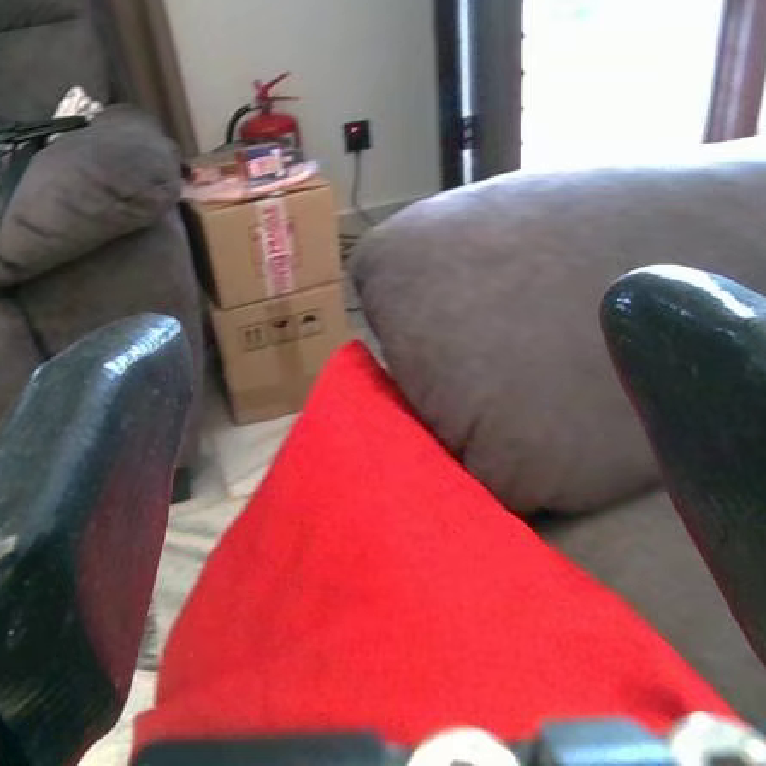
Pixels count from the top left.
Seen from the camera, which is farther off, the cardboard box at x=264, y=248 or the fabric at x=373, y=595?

The cardboard box

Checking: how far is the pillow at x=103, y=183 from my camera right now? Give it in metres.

0.839 m

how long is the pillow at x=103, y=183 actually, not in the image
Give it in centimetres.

24.2 cm

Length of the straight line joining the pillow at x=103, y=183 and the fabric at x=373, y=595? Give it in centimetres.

65.3 cm

